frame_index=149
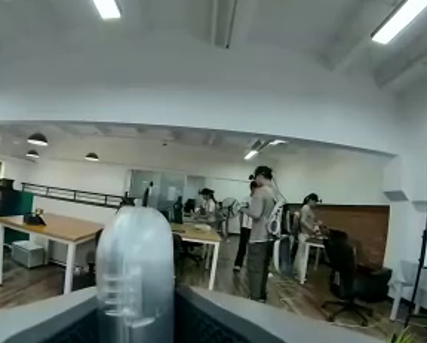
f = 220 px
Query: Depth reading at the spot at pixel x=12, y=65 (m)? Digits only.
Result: 2.6
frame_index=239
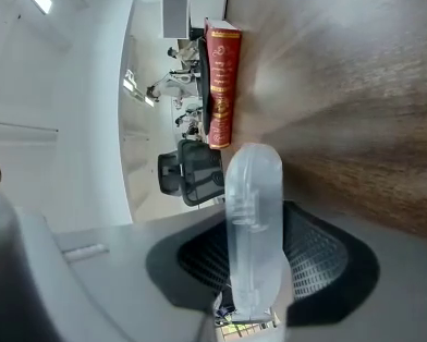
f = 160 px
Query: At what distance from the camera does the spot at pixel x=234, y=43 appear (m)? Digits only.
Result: 0.2
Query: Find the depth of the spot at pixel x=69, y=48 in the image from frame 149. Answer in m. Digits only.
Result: 2.7
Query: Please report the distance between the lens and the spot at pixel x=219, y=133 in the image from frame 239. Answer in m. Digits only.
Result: 0.3
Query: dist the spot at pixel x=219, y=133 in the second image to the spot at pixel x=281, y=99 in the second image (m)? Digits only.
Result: 0.2
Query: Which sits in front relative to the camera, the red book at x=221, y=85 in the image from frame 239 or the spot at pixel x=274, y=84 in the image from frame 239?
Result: spot at pixel x=274, y=84 in the image from frame 239
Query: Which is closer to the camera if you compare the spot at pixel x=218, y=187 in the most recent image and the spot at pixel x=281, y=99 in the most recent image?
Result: spot at pixel x=281, y=99 in the most recent image
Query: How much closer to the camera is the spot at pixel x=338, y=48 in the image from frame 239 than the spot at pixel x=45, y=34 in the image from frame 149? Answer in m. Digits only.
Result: 2.6
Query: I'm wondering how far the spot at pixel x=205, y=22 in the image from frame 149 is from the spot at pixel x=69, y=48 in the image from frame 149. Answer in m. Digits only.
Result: 2.1
